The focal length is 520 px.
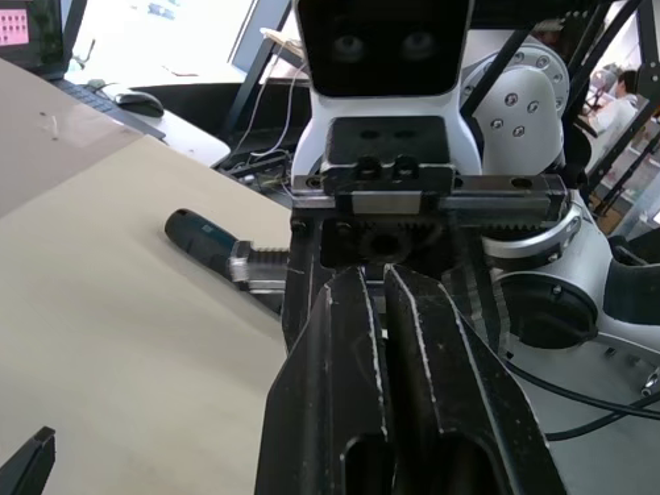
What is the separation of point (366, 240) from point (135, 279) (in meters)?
0.326

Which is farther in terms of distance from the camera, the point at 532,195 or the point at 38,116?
the point at 38,116

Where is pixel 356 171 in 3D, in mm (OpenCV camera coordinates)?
(7, -21, 141)

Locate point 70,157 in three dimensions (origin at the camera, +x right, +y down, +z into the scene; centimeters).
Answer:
(-27.7, -9.6, 55.3)

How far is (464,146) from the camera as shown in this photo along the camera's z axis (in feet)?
0.512

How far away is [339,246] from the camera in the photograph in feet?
0.517

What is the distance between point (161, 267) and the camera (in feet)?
1.506

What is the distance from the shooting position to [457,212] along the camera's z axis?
0.145 metres

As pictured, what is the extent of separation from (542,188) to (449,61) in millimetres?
43

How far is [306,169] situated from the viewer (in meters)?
0.163

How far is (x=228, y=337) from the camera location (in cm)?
41.9

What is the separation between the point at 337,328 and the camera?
0.237 ft

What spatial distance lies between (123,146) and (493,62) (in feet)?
1.750

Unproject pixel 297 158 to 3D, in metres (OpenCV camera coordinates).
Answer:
(-0.011, -0.029, 0.167)

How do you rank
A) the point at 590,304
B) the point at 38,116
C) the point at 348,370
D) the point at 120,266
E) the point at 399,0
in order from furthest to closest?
the point at 38,116
the point at 120,266
the point at 590,304
the point at 399,0
the point at 348,370

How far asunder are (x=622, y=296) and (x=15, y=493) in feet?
1.024

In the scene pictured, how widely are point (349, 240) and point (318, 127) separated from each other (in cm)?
3.6

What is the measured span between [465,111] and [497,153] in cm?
3.0

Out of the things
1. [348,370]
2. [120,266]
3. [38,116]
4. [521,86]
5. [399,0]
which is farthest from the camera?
[38,116]

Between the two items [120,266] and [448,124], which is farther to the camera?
[120,266]

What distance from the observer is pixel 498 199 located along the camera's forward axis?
0.142 metres

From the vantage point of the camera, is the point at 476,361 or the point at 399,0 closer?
the point at 476,361

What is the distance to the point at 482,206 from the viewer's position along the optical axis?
14.2 cm
